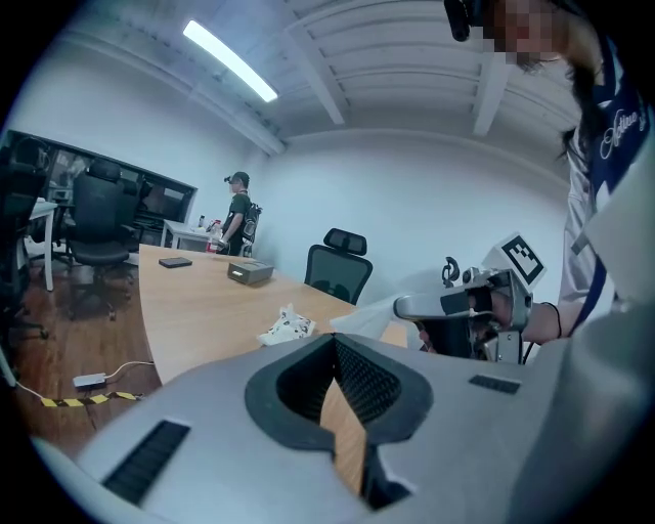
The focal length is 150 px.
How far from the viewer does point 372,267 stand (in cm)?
122.0

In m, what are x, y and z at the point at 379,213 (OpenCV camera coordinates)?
(0.533, -0.511, 1.587)

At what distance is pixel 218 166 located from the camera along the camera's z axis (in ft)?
6.795

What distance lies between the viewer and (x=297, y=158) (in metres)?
2.164

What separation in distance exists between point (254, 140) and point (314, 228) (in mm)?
1977

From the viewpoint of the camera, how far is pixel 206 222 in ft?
7.233

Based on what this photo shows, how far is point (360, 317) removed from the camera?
0.176 meters

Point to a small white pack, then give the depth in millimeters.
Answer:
(288, 328), 349 millimeters

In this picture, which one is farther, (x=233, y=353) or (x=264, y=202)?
(x=264, y=202)

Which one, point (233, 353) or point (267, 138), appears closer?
point (233, 353)

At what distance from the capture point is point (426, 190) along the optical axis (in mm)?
1378

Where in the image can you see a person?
(238, 210)

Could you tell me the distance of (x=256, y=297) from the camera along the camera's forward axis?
535mm

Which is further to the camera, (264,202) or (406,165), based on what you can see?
(264,202)

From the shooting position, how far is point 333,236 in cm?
124.6

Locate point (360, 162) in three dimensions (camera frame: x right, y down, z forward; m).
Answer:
(0.382, -1.219, 1.703)

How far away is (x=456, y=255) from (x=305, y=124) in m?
2.861

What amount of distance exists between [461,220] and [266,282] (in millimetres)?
1756

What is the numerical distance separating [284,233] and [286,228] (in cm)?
7.8
